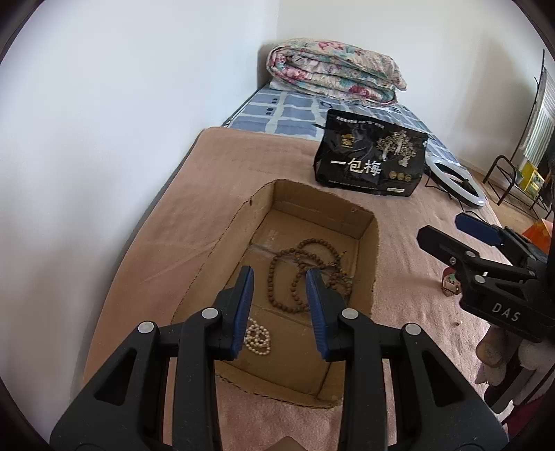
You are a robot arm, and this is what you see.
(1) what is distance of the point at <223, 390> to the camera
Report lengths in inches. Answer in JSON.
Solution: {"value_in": 6.8}
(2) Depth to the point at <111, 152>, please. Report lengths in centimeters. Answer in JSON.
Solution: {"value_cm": 22.6}
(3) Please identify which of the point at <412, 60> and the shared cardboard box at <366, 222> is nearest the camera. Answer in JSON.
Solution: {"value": "shared cardboard box at <366, 222>"}
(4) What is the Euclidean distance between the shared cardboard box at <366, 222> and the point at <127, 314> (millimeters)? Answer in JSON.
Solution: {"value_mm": 361}
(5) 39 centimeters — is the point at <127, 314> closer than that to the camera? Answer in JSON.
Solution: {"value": true}
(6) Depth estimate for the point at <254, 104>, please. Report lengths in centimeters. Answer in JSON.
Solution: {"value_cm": 78.7}
